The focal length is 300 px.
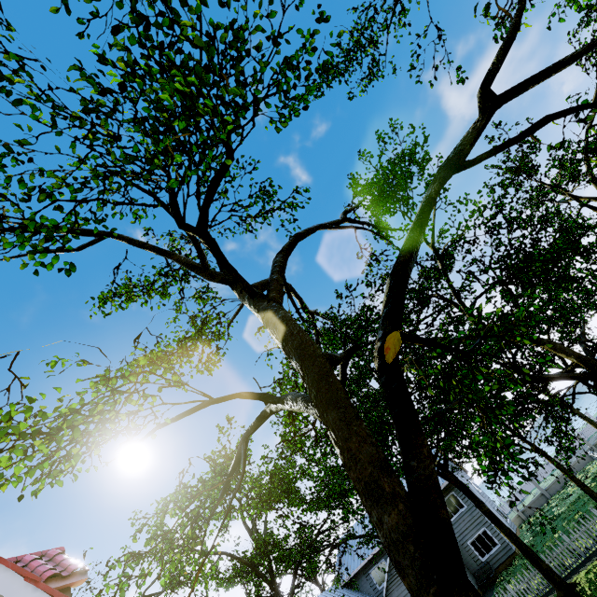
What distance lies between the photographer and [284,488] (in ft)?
59.4

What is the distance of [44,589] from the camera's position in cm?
242

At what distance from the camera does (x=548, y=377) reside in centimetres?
815

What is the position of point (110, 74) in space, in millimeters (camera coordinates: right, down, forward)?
(-2034, -2428, 3230)

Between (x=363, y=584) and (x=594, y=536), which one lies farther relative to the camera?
(x=363, y=584)

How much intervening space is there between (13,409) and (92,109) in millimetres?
3856

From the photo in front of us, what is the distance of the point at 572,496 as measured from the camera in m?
24.3

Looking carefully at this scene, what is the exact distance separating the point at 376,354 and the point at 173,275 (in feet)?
19.8

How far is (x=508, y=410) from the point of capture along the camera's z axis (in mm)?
4625

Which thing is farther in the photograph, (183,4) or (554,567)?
(554,567)

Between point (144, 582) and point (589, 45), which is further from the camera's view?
point (144, 582)

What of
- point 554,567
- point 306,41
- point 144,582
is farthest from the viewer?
point 554,567

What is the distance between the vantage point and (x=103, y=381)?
444 cm

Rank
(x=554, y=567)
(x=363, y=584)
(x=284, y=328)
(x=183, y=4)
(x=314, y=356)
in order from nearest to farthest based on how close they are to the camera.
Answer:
1. (x=183, y=4)
2. (x=314, y=356)
3. (x=284, y=328)
4. (x=554, y=567)
5. (x=363, y=584)

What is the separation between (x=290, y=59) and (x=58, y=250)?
13.8ft

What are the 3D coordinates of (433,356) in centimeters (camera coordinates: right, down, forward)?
(220, 95, 487)

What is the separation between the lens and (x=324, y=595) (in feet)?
86.0

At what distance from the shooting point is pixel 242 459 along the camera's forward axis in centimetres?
615

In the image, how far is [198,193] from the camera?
4.47m

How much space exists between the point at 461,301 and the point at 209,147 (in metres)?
9.40

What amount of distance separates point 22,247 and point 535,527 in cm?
3910

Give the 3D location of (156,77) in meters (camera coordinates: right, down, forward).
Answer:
(-1.71, -2.66, 3.60)

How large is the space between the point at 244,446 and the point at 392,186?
874 cm
